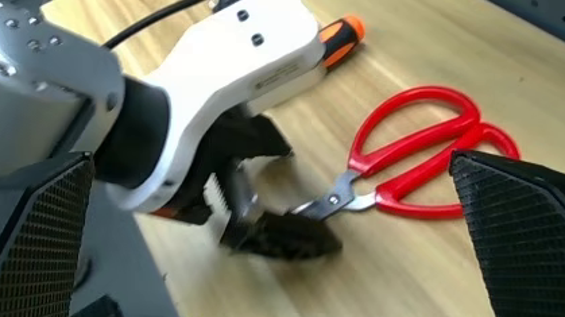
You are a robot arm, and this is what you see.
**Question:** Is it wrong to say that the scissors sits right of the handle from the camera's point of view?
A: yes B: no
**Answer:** B

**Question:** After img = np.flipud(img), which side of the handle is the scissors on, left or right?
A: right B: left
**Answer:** A

